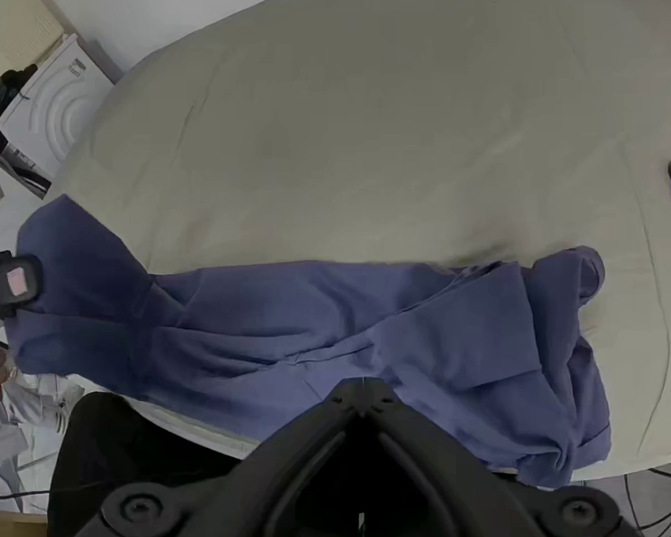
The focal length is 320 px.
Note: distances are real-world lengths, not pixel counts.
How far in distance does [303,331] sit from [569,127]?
0.33 m

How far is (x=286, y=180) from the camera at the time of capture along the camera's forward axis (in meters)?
0.35

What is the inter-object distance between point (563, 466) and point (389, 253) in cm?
20.9

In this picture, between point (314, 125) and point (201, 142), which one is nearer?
point (314, 125)

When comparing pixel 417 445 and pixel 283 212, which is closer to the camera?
pixel 417 445

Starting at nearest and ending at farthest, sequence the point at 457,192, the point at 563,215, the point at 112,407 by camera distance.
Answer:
the point at 563,215, the point at 457,192, the point at 112,407

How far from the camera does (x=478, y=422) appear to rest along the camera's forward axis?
160 millimetres

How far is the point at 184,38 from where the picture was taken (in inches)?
36.55

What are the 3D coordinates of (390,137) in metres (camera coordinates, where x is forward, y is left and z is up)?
(0.322, -0.059, 0.142)

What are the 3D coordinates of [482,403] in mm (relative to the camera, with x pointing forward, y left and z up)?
(161, -82, -80)

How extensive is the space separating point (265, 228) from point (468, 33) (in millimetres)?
398

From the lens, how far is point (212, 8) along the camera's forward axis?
902mm

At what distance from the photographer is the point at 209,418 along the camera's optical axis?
277 millimetres

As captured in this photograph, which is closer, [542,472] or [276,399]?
[542,472]

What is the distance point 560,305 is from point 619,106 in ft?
0.91

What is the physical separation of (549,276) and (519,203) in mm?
103

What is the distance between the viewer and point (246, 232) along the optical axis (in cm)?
34.5

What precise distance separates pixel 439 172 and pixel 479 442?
0.764ft

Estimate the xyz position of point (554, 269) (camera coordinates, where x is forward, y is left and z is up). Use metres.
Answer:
(0.164, -0.132, -0.003)

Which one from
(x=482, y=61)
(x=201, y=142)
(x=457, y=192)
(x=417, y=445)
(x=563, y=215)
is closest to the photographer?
(x=417, y=445)

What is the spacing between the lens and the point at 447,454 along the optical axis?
0.07 m

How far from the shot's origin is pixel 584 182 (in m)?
0.22

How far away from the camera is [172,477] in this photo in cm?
34.6
